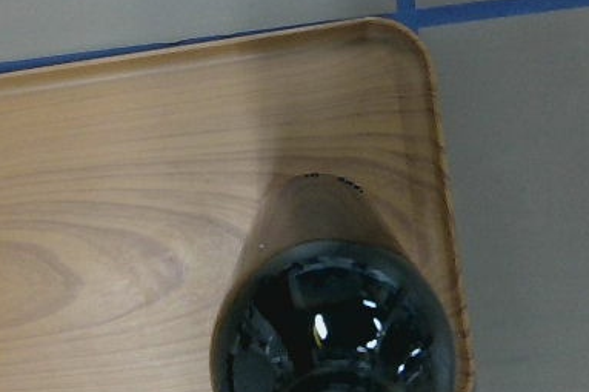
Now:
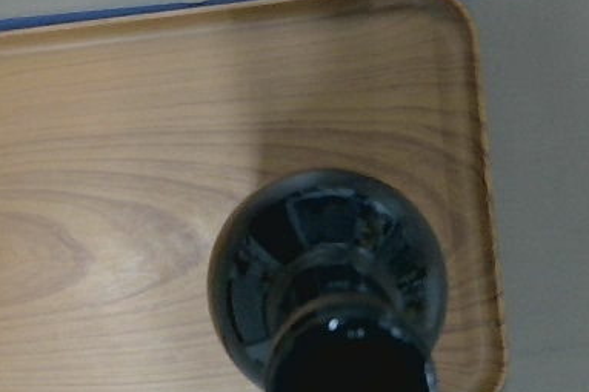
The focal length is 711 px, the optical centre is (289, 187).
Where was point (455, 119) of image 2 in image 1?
[417, 143]
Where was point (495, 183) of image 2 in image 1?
[458, 203]
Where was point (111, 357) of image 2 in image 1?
[101, 375]
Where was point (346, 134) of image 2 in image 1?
[315, 160]
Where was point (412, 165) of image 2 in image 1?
[378, 187]
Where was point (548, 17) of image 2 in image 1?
[501, 46]
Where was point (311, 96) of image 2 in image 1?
[281, 125]
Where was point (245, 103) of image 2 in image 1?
[220, 134]
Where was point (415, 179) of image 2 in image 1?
[382, 200]
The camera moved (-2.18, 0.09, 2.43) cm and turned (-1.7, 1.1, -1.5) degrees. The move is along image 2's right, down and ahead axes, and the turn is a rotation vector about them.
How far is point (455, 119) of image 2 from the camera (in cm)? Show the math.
In image 1: (417, 143)
Lens distortion: small
With the camera's turn undone = (417, 143) rotated by (1.7, -1.1, 1.5) degrees = (405, 125)
Disparity in x = 405 - 455 = -50 px
Pixels from centre = 405 - 289 = 116 px
Depth = (focal length * move right - pixels from centre * move ahead) / disparity = (711 * (-2.18) - 116 * 2.43) / (-50) = (-1549.98 - 281.88) / (-50) = -1831.86 / (-50) = 36.6 cm
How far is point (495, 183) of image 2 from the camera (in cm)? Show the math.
In image 1: (458, 203)
Lens distortion: small
With the camera's turn undone = (458, 203) rotated by (1.7, -1.1, 1.5) degrees = (443, 186)
Disparity in x = 443 - 495 = -52 px
Pixels from centre = 443 - 289 = 154 px
Depth = (focal length * move right - pixels from centre * move ahead) / disparity = (711 * (-2.18) - 154 * 2.43) / (-52) = (-1549.98 - 374.22) / (-52) = -1924.2 / (-52) = 37.0 cm
